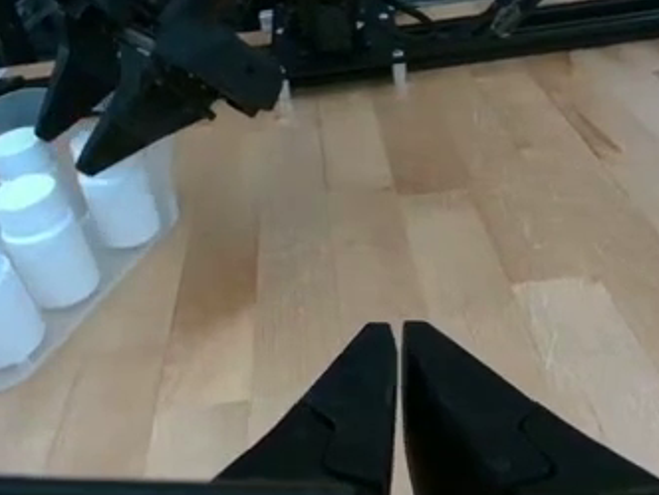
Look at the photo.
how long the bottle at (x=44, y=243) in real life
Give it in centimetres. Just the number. 7.6
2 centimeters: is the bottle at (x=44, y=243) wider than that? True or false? true
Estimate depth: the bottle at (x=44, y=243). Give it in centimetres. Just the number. 35.4
